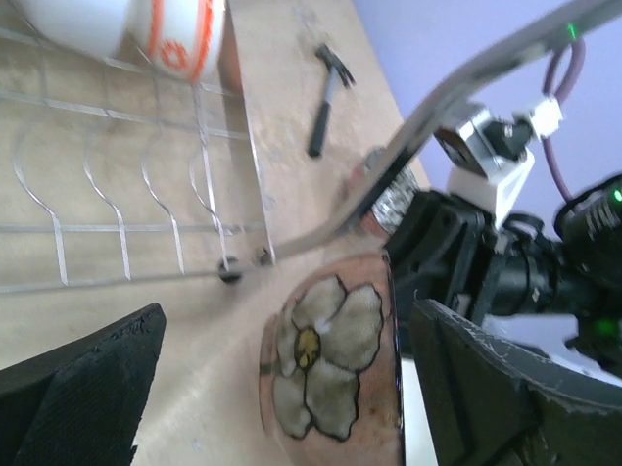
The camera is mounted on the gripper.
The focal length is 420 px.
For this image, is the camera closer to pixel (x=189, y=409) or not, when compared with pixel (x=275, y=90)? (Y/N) Y
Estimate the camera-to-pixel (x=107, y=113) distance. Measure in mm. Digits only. 337
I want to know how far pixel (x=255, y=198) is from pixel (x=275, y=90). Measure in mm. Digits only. 142
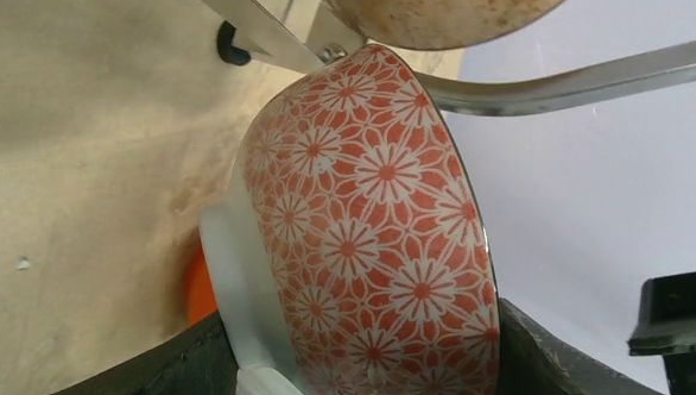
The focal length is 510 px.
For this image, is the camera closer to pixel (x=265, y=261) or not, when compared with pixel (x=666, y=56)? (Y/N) Y
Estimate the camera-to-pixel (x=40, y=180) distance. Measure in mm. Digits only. 202
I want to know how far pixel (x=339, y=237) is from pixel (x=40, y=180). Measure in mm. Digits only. 145
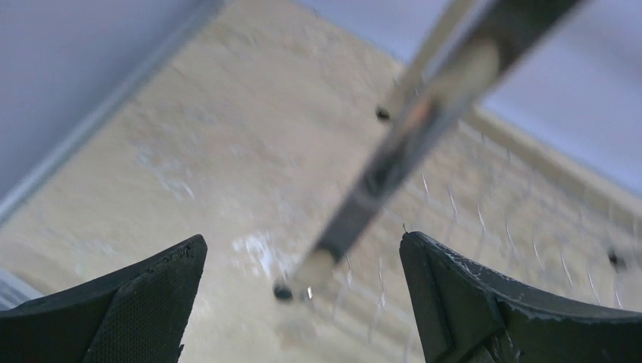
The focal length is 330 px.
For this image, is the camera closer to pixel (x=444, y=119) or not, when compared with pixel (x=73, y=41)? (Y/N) Y
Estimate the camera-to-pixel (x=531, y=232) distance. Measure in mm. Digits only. 429
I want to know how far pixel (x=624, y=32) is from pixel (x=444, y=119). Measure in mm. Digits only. 406
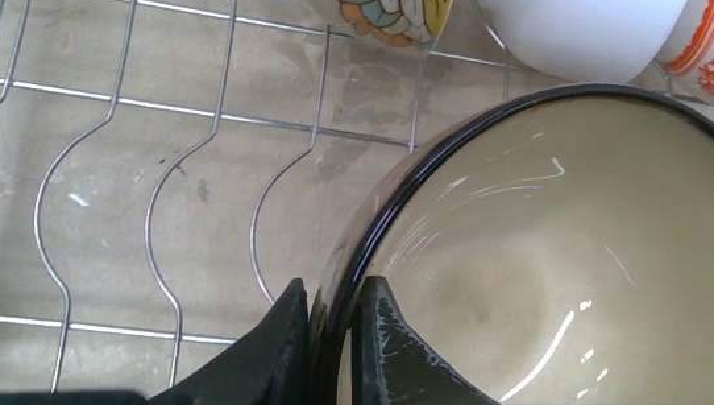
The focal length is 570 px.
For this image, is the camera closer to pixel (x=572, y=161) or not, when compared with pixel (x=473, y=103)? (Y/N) Y
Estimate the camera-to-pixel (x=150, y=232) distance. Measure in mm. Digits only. 250
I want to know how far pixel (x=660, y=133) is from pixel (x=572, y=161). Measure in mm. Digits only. 23
